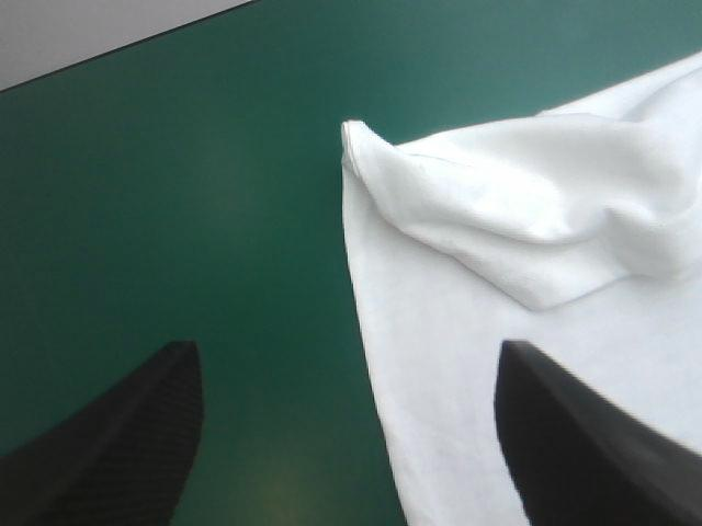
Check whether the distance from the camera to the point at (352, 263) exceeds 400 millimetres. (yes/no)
No.

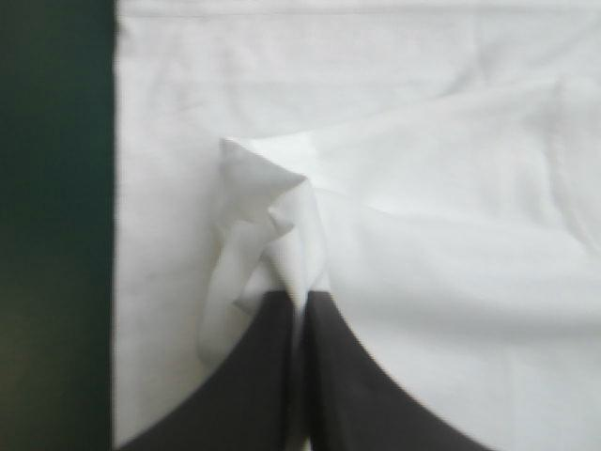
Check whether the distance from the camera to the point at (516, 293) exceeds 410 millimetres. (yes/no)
No.

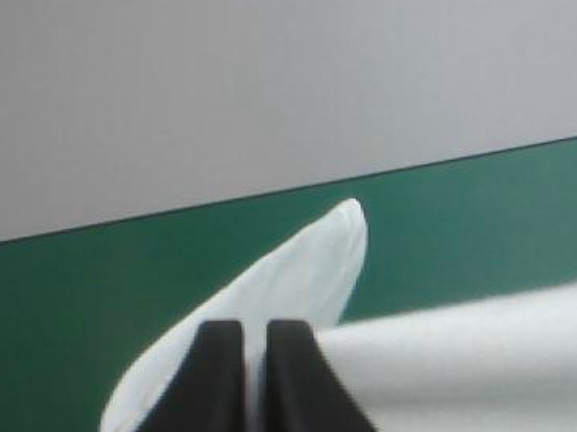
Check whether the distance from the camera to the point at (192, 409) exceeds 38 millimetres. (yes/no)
Yes.

